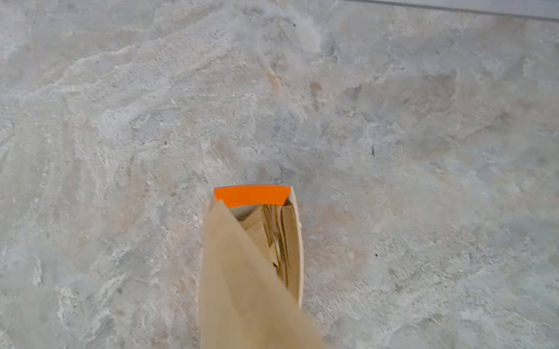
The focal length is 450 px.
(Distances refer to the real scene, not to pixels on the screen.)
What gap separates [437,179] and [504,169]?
6.0 centimetres

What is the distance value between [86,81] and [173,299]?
0.23m

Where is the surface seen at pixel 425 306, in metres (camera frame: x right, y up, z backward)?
(0.114, -0.100, -0.398)

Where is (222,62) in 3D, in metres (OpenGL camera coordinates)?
(-0.064, 0.111, -0.462)

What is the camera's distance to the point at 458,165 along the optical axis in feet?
1.44

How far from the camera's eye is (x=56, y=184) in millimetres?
412

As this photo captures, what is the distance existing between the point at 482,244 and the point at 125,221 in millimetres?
314

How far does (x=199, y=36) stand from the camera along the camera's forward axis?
0.47 meters

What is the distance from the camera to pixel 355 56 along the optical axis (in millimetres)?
470

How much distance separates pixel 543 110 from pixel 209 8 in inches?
13.36

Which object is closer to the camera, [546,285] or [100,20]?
[546,285]

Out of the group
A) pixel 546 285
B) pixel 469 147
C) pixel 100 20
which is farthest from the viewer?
pixel 100 20

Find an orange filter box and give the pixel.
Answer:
(251, 195)

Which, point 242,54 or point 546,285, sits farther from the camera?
point 242,54

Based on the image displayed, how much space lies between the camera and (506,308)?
15.80 inches

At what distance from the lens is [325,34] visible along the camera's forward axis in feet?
1.56

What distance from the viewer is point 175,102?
445 mm

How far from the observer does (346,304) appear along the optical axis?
1.293 ft
